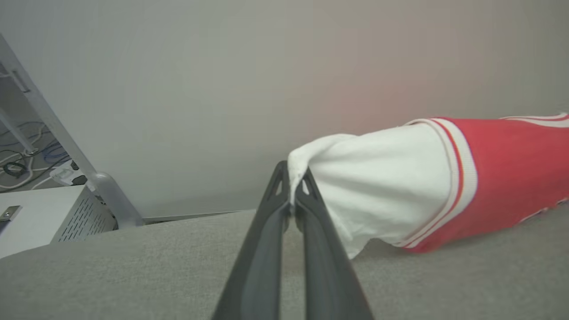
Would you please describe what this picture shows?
A gripper reaches over a grey surface and meets the end of a red and white piece of fabric, with a plain grey panel behind it and a white perforated box and some cables off to the left.
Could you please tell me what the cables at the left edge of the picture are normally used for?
Cables like these are normally used to carry power or data between devices.
what is distance of the white perforated box @ 48,218 to the camera
Answer in millimetres. No need to be exact.
Approx. 428 millimeters
Which sits closer to the camera, the surface at 362,66 or the surface at 389,15, in this frame?
The surface at 389,15
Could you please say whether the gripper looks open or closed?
The gripper looks closed, with its finger tips together at the edge of the fabric.
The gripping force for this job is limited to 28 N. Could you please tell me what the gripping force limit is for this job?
The gripping force limit is 28 N.
